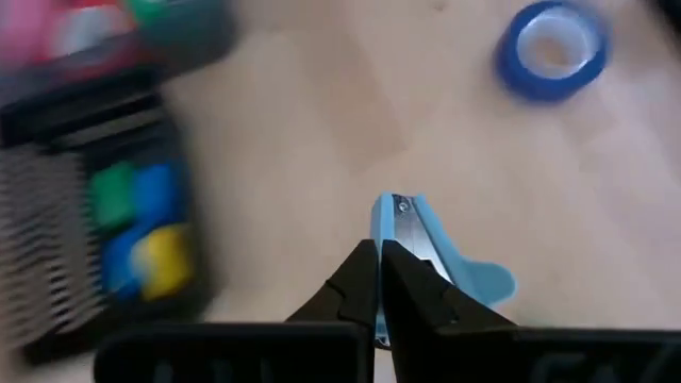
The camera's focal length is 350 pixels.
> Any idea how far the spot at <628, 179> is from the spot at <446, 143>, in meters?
It comes to 0.11 meters.
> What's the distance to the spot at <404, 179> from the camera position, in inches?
Around 9 inches.
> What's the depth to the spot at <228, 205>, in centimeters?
The depth is 23 centimeters.
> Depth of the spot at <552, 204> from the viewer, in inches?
Somewhere near 8 inches.
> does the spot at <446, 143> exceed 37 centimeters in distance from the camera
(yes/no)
no
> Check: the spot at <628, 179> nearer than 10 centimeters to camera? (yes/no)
no
